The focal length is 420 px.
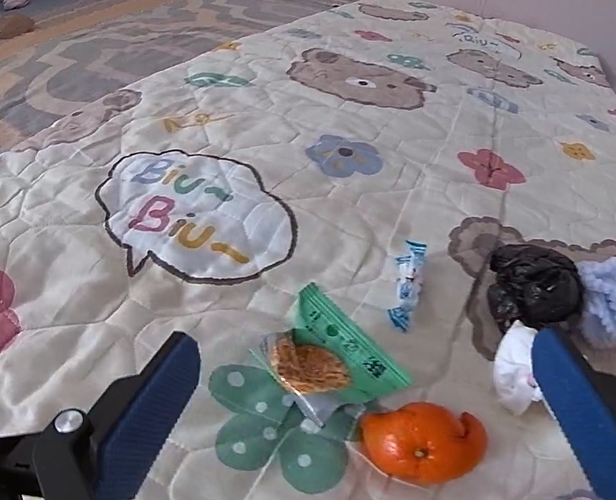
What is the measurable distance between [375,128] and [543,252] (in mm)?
279

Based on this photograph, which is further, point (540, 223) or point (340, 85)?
point (340, 85)

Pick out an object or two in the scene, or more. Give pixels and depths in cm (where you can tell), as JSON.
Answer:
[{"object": "orange peel", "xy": [422, 441], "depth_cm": 18.1}, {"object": "blue-white candy wrapper", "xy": [406, 285], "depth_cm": 28.0}, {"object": "green wrapper", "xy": [347, 351], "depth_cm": 21.9}, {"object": "clear snack packet", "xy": [305, 365]}, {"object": "black bag", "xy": [534, 285], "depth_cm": 24.4}, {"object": "quilted bed", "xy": [230, 136], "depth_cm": 43.2}]

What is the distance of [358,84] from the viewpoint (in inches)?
23.41

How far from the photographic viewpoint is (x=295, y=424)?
0.704 ft

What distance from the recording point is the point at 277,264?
1.000 feet

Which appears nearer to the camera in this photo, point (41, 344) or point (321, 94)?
point (41, 344)

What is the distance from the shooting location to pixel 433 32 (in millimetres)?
1003

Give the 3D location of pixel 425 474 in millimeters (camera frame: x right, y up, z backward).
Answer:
(54, -113, -179)

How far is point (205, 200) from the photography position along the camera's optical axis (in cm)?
34.2

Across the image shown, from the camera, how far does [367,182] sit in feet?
1.281

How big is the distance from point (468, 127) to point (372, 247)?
31.2 cm

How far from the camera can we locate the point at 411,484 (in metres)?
0.191

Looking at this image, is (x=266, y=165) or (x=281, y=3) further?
(x=281, y=3)

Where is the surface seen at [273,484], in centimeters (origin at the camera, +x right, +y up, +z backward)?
(-2.1, -11.8, -18.6)

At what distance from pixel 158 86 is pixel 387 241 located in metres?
0.397

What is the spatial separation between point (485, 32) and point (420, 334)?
1.252 meters

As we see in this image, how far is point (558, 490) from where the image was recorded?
0.180m
